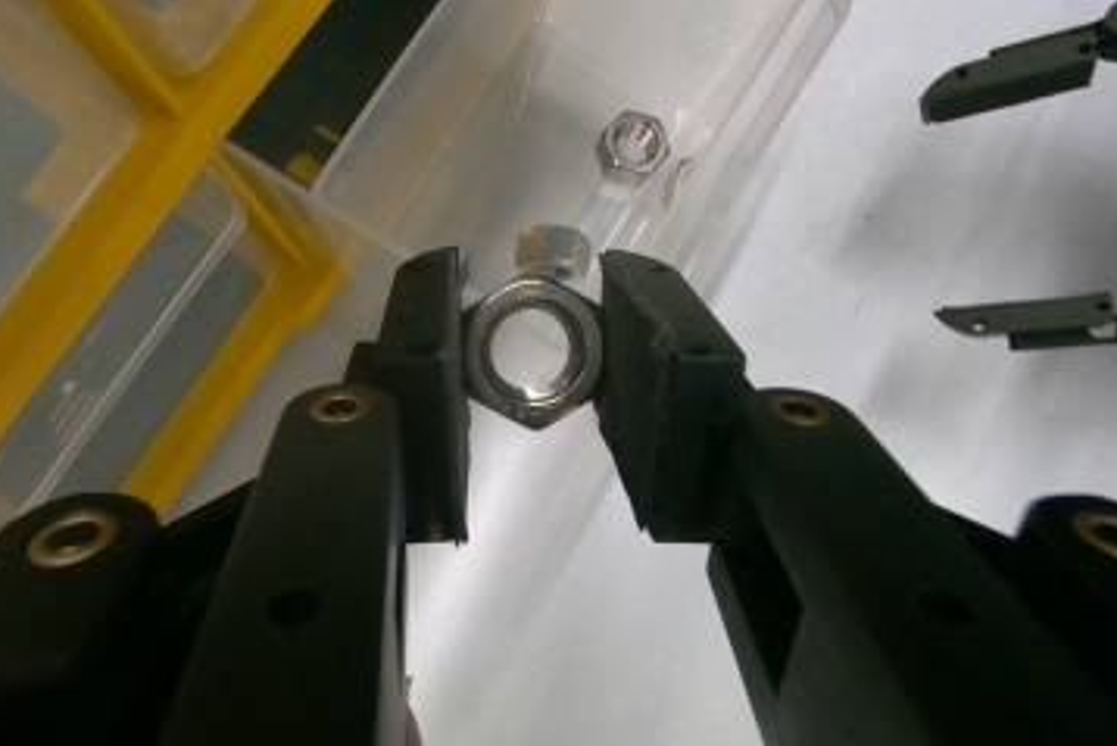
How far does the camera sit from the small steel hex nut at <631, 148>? Depth: 23.0cm.
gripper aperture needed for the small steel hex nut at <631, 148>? Looks like 2.5cm.
